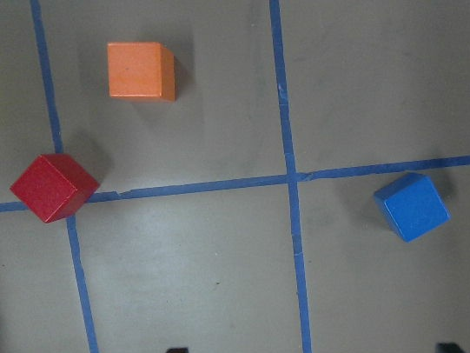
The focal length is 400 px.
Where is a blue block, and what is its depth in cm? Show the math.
Location: (412, 206)
Edges: (387, 220), (437, 191)
Size in the image = √((437 − 387)² + (220 − 191)²) = 58 px
Actual size ≈ 5.3 cm
Distance from the camera = focal length × actual size ÷ size in the image = 400 × 5.3 ÷ 58 = 36.6 cm
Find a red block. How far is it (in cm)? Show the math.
Location: (55, 186)
Edges: (32, 210), (76, 163)
Size in the image = √((76 − 32)² + (210 − 163)²) = 64 px
Actual size ≈ 6.4 cm
Distance from the camera = focal length × actual size ÷ size in the image = 400 × 6.4 ÷ 64 = 40.0 cm
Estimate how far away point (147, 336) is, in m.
0.464
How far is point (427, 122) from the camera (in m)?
0.422
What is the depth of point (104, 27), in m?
0.411
